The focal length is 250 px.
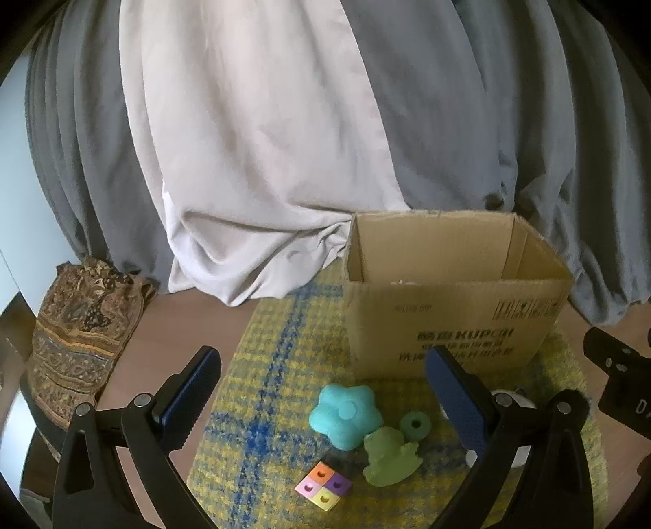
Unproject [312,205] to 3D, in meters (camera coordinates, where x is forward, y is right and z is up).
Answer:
(0.430, -0.016, 0.124)

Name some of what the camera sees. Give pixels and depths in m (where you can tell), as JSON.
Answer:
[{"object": "four-colour block", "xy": [324, 484], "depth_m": 0.173}, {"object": "yellow-and-blue plaid mat", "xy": [281, 366], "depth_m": 0.322}, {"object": "cardboard box", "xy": [452, 318], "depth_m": 0.192}, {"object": "teal flower toy", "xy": [346, 413], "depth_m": 0.232}, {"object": "teal ring", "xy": [415, 425]}, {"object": "green frog-like toy", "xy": [391, 458], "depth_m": 0.169}]

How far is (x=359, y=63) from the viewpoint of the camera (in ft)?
0.972

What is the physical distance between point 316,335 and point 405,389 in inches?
5.93

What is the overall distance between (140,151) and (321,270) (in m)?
0.450

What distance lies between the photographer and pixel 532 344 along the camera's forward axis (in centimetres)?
19.5

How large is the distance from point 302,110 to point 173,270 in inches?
17.91

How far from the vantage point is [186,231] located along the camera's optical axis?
36.5 cm

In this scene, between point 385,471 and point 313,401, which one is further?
point 313,401

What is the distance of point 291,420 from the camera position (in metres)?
0.255

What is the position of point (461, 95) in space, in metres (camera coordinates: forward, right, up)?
(0.237, 0.192, 0.249)

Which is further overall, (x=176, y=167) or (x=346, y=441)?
(x=176, y=167)

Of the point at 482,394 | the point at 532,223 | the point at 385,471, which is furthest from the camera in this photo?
the point at 532,223

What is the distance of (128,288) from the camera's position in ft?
1.693

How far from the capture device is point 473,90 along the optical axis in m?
0.223

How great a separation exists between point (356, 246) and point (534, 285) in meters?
0.202

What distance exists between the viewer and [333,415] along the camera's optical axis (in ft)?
0.764

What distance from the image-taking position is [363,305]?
20.4 centimetres
